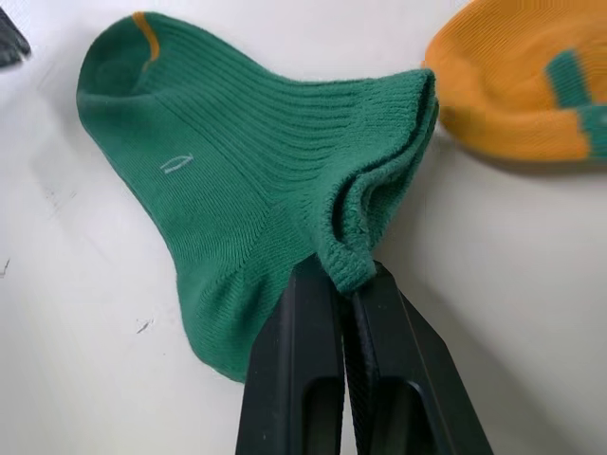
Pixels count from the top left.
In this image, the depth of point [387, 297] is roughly 7.2 cm.
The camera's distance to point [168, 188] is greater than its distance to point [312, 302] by 9.1 cm.
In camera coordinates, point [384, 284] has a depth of 7.5 cm.
